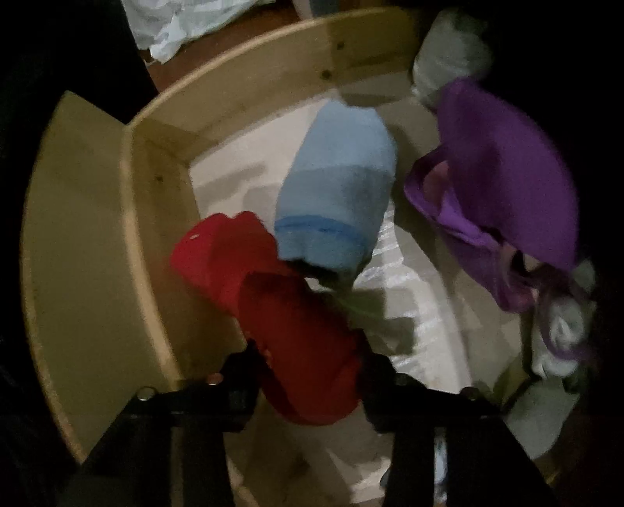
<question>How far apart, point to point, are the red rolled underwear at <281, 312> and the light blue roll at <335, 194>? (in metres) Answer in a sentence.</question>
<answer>As the crow flies, the red rolled underwear at <281, 312> to the light blue roll at <335, 194> is 0.062 m.</answer>
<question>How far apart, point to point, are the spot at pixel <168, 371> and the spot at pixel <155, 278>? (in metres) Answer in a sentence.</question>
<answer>As the crow flies, the spot at pixel <168, 371> to the spot at pixel <155, 278> is 0.047 m.</answer>
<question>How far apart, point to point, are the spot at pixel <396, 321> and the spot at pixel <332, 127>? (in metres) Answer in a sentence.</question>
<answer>As the crow flies, the spot at pixel <396, 321> to the spot at pixel <332, 127> is 0.133 m.</answer>
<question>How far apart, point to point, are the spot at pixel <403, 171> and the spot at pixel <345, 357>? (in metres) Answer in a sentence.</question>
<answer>As the crow flies, the spot at pixel <403, 171> to the spot at pixel <345, 357> is 0.136 m.</answer>
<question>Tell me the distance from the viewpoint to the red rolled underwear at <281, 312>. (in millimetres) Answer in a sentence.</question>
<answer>The estimated depth of the red rolled underwear at <281, 312> from the camera is 102 mm.</answer>
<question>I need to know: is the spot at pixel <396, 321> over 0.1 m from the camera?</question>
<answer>Yes</answer>
